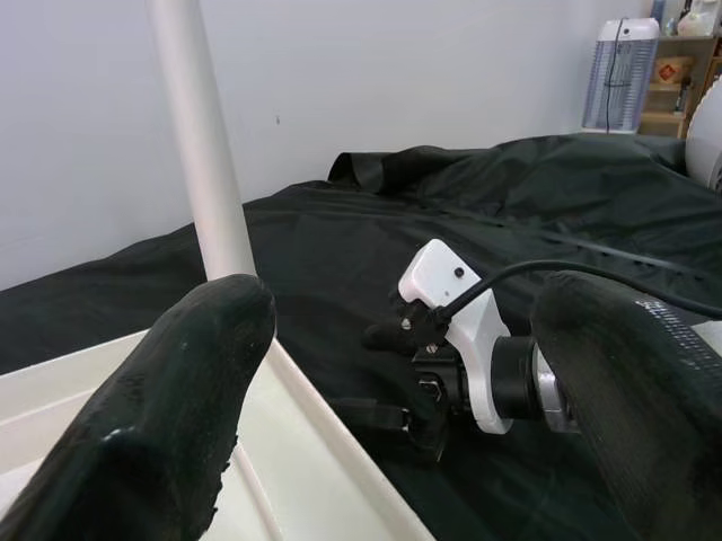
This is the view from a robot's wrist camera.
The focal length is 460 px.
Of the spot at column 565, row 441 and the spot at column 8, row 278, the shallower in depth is the spot at column 565, row 441.
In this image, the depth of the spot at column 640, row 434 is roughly 6.8 cm.
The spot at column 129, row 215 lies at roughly 54.6 cm from the camera.
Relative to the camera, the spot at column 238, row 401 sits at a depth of 8.2 cm.
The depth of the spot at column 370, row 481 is 22.6 cm.
